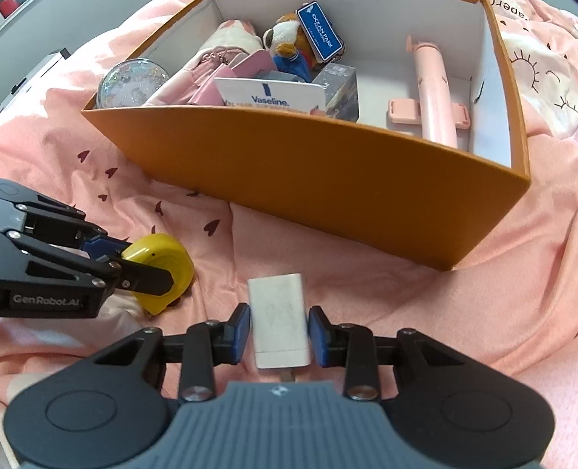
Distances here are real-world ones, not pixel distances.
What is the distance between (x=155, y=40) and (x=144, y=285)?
0.241 m

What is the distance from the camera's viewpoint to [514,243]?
150 mm

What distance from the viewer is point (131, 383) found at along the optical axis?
0.170 feet

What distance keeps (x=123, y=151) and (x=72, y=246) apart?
0.394 ft

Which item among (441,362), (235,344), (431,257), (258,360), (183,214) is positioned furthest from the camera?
(183,214)

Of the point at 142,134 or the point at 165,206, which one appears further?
the point at 165,206

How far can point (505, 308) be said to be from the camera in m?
0.124

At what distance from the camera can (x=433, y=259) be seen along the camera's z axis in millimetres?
160

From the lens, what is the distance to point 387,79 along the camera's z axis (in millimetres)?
248

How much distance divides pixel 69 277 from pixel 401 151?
0.147 meters

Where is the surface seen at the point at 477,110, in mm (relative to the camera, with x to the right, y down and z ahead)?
(149, -99, 171)

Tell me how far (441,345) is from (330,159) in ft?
0.273

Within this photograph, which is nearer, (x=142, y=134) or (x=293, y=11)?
(x=142, y=134)

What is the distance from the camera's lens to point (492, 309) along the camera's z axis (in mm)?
126

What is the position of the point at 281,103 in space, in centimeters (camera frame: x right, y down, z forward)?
(-0.3, -6.3, 12.6)

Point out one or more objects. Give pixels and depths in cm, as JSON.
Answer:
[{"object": "white charger block", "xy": [278, 312], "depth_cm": 14.4}, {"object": "Vaseline packet", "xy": [266, 96], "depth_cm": 12.6}, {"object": "open orange box", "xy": [323, 160], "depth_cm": 12.0}, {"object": "tape measure", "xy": [164, 263], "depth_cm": 17.6}, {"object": "pink stick holder", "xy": [434, 100], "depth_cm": 18.5}]

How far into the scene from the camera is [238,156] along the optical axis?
15.1 centimetres

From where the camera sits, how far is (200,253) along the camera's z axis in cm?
21.7
